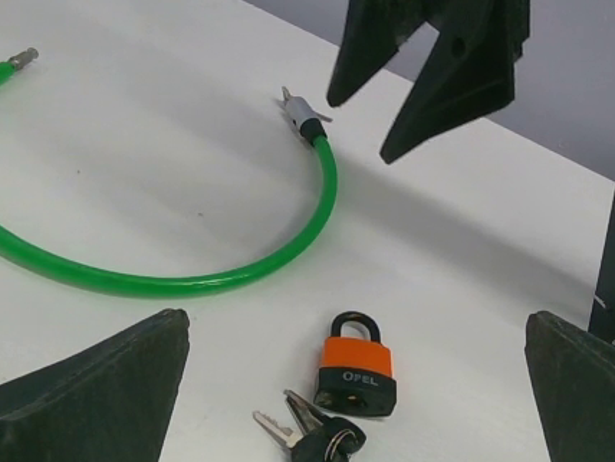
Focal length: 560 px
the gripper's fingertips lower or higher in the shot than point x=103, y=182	lower
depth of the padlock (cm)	31
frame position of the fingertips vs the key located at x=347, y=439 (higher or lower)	higher
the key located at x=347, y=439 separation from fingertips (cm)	17
